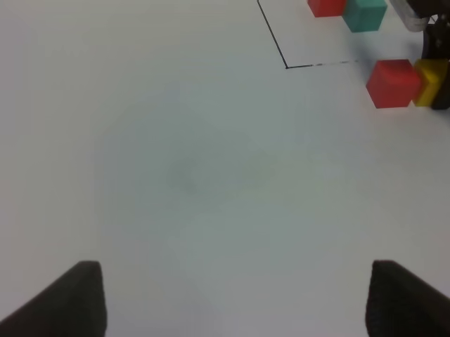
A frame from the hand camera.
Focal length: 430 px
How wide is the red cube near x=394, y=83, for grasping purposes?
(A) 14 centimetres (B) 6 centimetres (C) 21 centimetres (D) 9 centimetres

B

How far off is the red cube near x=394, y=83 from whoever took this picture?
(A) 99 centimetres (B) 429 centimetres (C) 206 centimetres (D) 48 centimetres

D

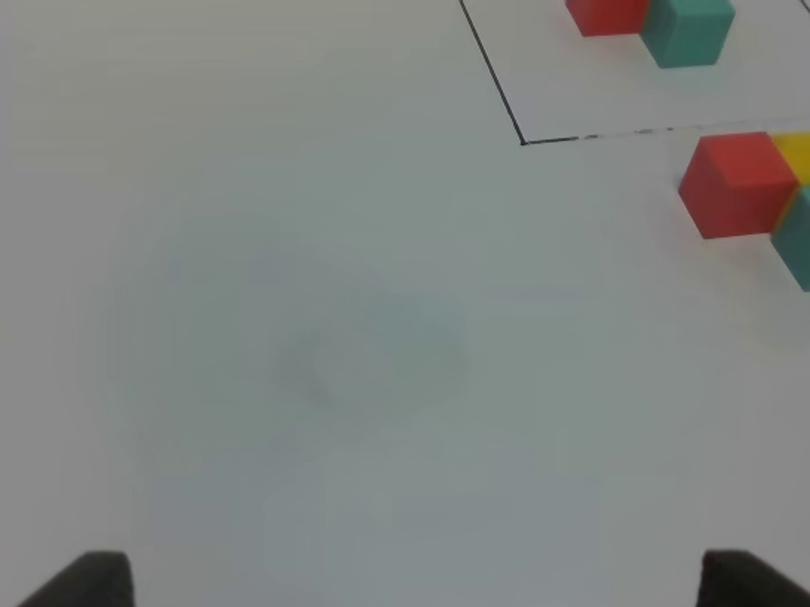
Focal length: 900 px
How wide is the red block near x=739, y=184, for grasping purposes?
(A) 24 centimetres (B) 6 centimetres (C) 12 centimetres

B

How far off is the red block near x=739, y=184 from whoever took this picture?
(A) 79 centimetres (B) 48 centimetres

B

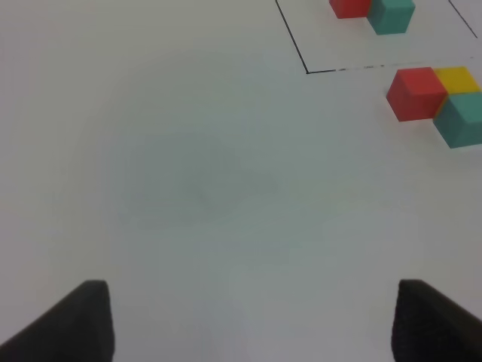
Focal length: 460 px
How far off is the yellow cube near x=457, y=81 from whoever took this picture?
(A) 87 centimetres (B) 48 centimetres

B

